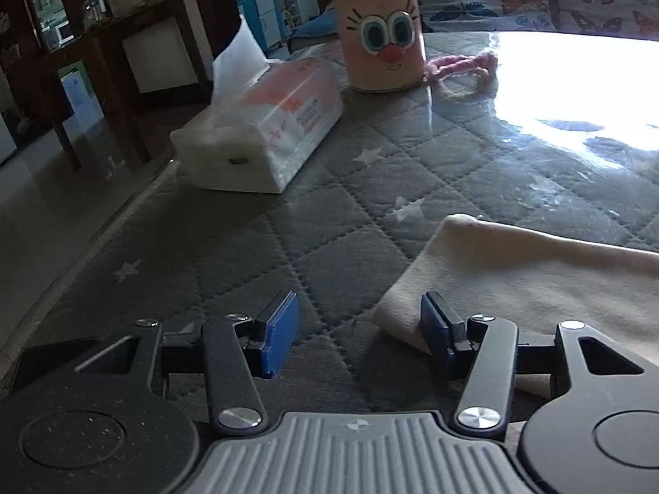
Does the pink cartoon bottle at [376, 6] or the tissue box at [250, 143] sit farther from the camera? The pink cartoon bottle, by depth.
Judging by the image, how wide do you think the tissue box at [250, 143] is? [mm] The tissue box at [250, 143]: about 72 millimeters.
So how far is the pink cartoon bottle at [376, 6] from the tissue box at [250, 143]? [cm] It's about 18.3 centimeters.
